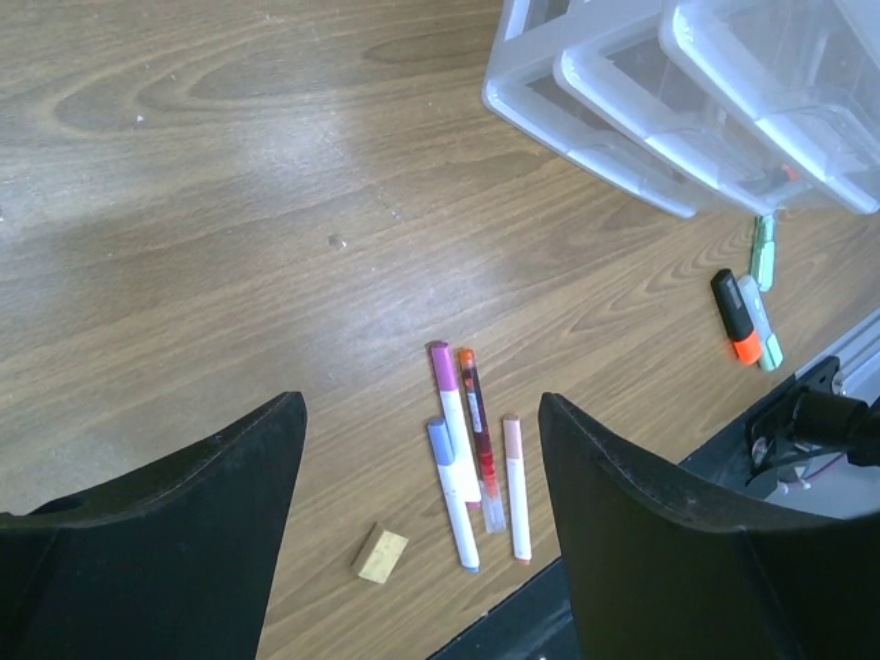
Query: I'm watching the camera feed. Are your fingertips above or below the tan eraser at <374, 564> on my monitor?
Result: Above.
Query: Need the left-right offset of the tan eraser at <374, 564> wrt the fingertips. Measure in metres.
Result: Left by 0.037 m.
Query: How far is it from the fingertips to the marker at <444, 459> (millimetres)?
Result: 219 mm.
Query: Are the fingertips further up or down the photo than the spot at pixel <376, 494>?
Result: Up.
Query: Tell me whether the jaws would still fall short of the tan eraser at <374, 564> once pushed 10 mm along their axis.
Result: Yes.
